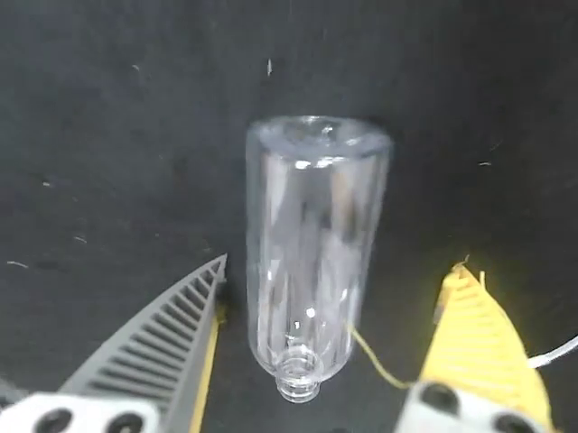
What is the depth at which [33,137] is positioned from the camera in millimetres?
138

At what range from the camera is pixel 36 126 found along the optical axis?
136 mm

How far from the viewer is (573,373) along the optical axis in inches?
6.61

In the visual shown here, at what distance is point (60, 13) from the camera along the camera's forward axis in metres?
0.12

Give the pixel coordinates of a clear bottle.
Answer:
[312, 262]

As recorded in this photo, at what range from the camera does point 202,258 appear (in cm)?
15.4

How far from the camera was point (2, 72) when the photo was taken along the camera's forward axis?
129mm

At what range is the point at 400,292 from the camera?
0.510ft
